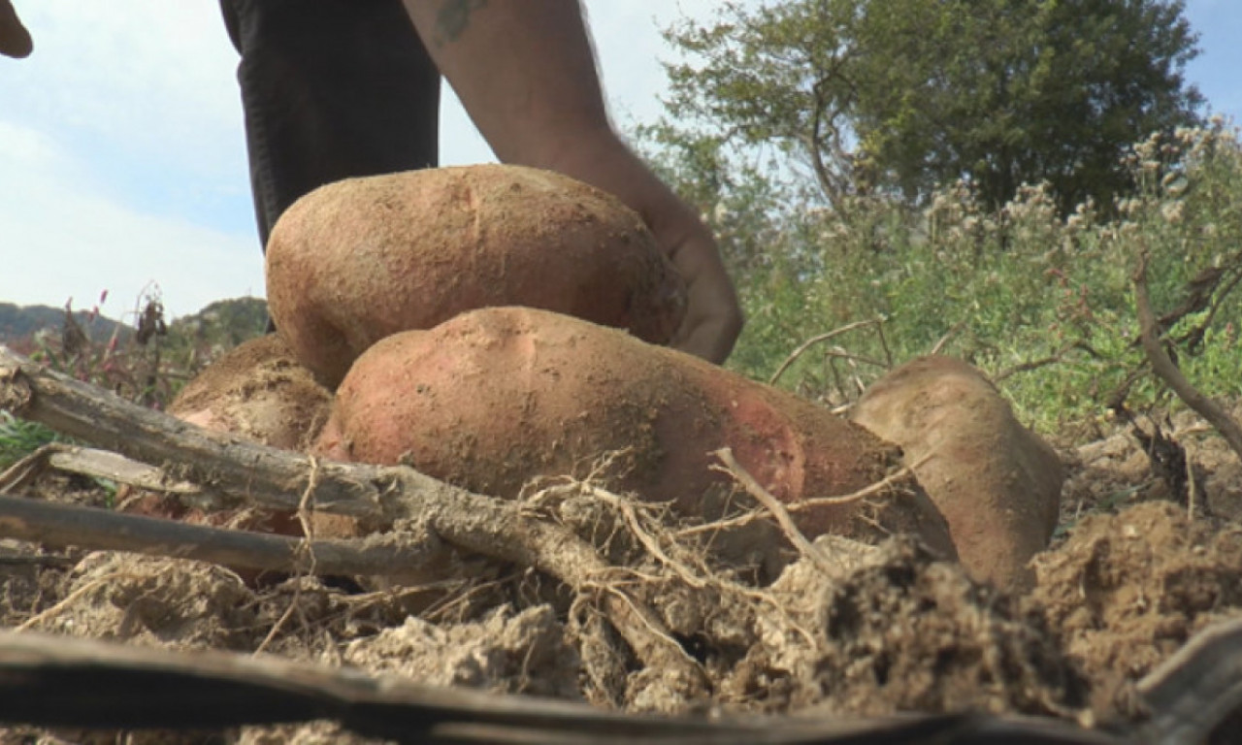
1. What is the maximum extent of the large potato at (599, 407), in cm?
27.5 cm
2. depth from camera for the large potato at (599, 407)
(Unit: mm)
814 mm
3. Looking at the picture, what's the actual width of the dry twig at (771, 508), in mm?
7 mm
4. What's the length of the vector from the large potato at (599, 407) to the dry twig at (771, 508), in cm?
9.4 cm
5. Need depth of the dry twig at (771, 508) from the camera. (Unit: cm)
77.6 cm
